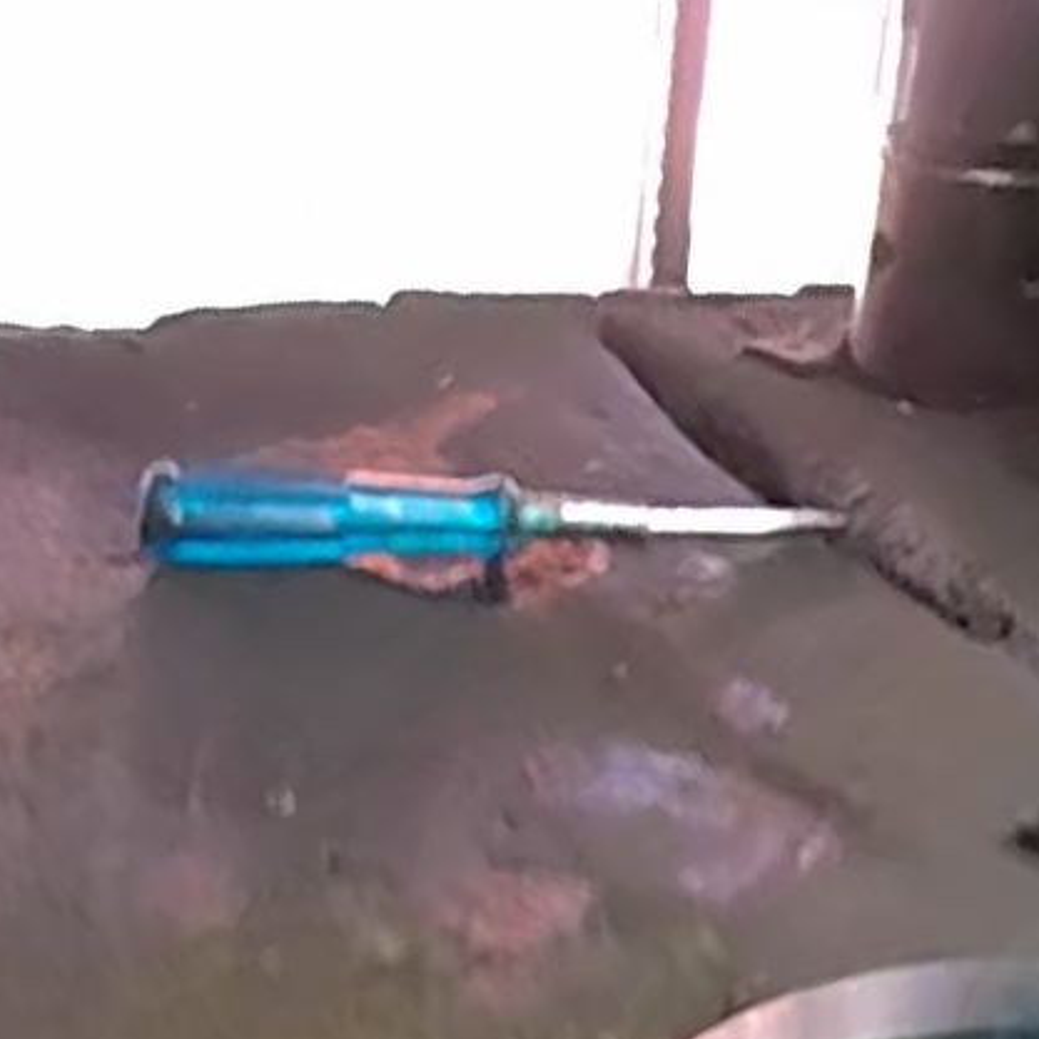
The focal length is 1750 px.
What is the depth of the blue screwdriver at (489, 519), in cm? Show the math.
Edges: (138, 501), (844, 527)
Physical span across the view: about 20.1 cm
Span in the image = sqrt((844 - 138)^2 + (527 - 501)^2) = 706 px
Depth = focal length * physical span / span in the image = 1750 * 20.1 / 706 = 49.8 cm
